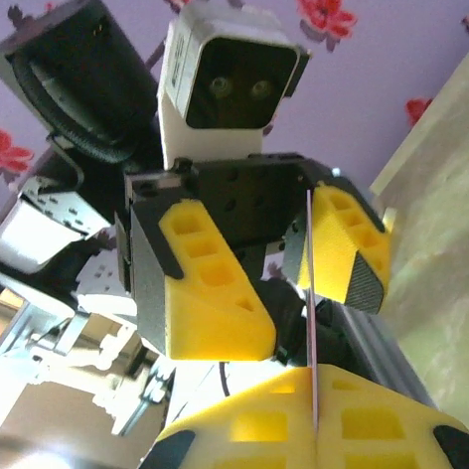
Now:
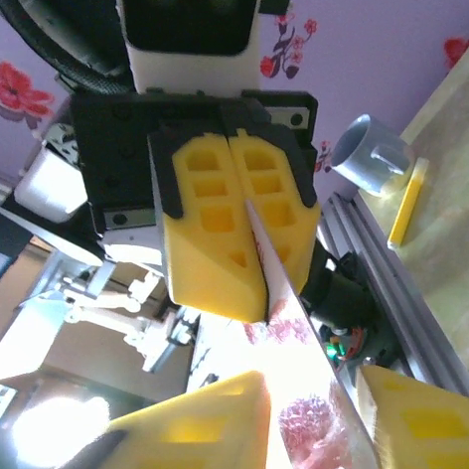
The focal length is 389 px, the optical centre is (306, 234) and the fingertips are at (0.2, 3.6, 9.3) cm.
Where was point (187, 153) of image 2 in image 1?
[171, 219]
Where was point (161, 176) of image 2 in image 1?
[153, 242]
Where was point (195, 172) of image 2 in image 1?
[182, 235]
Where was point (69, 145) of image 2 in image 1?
[46, 197]
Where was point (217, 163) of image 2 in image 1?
[199, 225]
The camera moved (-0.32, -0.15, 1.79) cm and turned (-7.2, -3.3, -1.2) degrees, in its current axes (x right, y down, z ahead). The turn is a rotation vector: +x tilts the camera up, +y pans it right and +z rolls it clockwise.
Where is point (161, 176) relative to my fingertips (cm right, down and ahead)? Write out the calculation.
Match in image 1: (153, 242)
Lens distortion: too large to triangulate
Estimated depth ~ 11.9 cm
Right of the camera = (x - centre x) * depth / focal length = (161 - 306) * 11.9 / 389 = -4.4 cm
Down from the camera = (y - centre y) * depth / focal length = (176 - 234) * 11.9 / 389 = -1.8 cm
From the fingertips = (right, down, depth) - fingertips = (-4.4, -1.8, 11.9) - (0.2, 3.6, 9.3) = (-4.6, -5.4, 2.6) cm
If I closed now, would that point be between the fingertips? no
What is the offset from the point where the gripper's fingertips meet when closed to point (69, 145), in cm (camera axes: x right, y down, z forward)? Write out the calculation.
Match in image 1: (46, 197)
Lens distortion: too large to triangulate
Estimated depth ~ 25.7 cm
Right of the camera ~ -15.9 cm
Down from the camera ~ -5.9 cm
From the fingertips = (right, down, depth) - fingertips = (-15.9, -5.9, 25.7) - (0.2, 3.6, 9.3) = (-16.1, -9.5, 16.4) cm
If I closed now, would that point be between the fingertips? no
